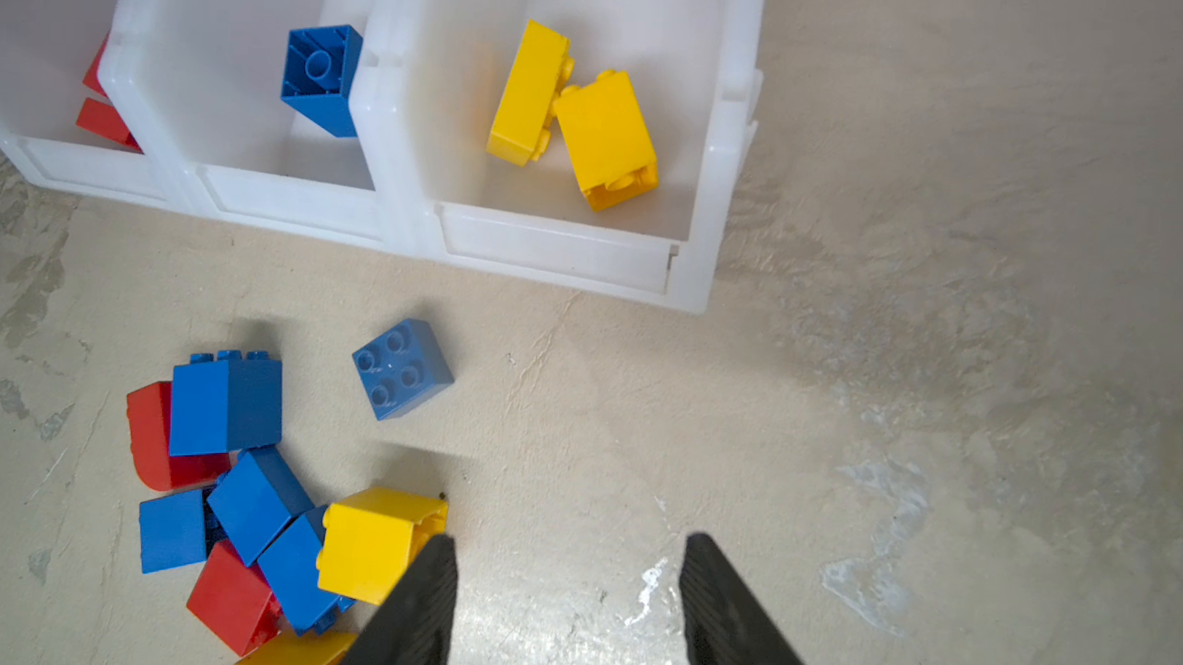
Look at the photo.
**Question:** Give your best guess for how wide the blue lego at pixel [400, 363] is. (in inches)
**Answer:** About 1.5 inches across.

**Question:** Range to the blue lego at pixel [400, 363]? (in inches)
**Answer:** The blue lego at pixel [400, 363] sits about 8.8 inches away.

